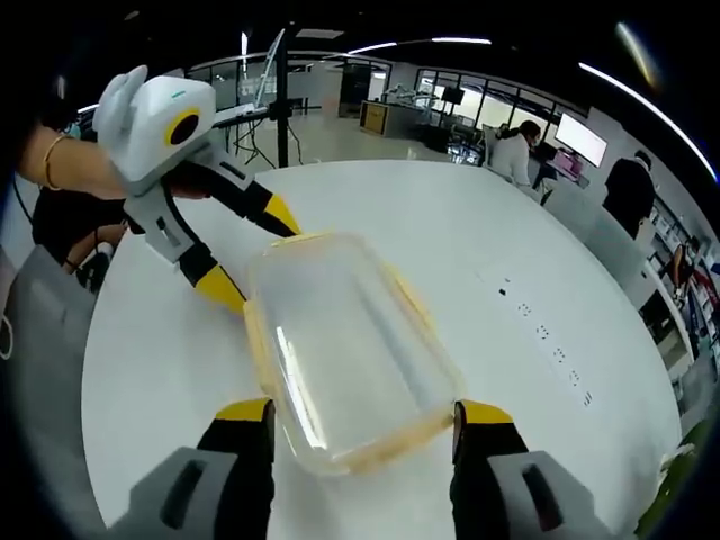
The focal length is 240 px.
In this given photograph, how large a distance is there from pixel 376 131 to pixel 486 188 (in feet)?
13.46

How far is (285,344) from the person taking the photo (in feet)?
0.62

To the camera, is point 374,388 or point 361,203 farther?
point 361,203

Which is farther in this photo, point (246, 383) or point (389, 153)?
point (389, 153)

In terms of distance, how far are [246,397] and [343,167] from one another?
1.757ft

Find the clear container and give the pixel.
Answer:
[343, 349]

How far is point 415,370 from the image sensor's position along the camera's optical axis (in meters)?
0.19

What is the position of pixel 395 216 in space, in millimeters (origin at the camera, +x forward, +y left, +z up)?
(378, -57, 119)

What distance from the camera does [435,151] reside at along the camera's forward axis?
3606mm

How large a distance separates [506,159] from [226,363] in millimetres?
2157

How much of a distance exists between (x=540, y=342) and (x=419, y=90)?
5339 mm

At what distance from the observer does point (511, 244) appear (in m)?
0.39

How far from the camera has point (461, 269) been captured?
308 mm

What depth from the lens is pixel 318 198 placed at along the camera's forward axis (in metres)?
0.39

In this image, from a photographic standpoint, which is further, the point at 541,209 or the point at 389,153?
the point at 389,153

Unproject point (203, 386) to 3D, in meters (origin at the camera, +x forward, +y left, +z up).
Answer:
(0.162, 0.139, -0.087)

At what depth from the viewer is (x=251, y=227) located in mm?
317

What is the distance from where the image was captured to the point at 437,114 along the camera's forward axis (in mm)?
3593
